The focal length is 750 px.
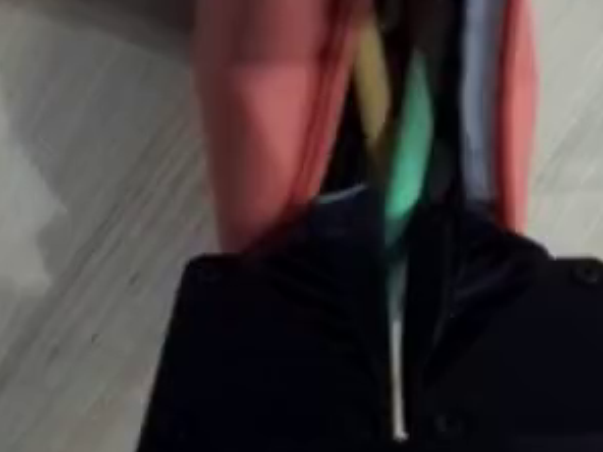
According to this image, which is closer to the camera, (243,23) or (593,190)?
(243,23)

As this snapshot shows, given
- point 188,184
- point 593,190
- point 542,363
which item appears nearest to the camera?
point 542,363

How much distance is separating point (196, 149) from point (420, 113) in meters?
0.088

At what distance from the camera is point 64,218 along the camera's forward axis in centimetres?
25.6

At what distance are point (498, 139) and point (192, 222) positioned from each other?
0.117 meters

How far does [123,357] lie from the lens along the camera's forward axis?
11.04 inches

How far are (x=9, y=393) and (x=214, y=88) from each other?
0.143 m

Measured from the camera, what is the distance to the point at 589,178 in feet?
0.982

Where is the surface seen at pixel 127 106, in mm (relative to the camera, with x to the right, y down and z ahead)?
(-55, -39, 246)

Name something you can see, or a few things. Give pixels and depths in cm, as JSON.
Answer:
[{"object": "yellow pen", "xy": [369, 88], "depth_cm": 19.9}, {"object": "green pen", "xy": [406, 170], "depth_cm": 19.8}]

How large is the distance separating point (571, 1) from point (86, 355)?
0.218 m

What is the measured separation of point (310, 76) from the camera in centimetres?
18.9

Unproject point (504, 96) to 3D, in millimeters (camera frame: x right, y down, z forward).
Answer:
(54, -35, 193)

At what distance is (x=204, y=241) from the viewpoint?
27.0 cm

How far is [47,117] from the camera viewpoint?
0.793 feet

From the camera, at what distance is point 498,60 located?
0.191 metres

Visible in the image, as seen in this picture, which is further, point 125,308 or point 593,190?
point 593,190

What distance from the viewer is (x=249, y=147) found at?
0.195 m
